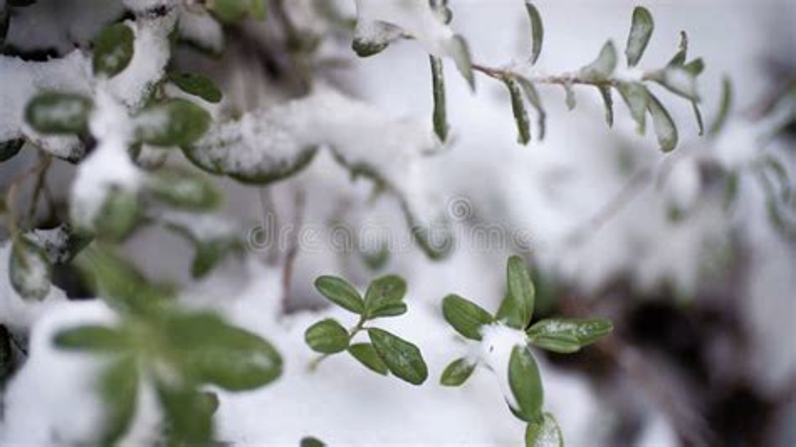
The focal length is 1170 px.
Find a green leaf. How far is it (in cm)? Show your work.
Position in the image: (222, 352)
Edges: (165, 326), (277, 375)
Size in the image = √((277 - 165)² + (375 - 326)²) = 122 px
True size ≈ 2.0 cm
Depth = focal length × true size / size in the image = 1170 × 2.0 / 122 = 19.2 cm
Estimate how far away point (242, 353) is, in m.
0.196
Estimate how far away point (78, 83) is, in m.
0.259
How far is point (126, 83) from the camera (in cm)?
24.9
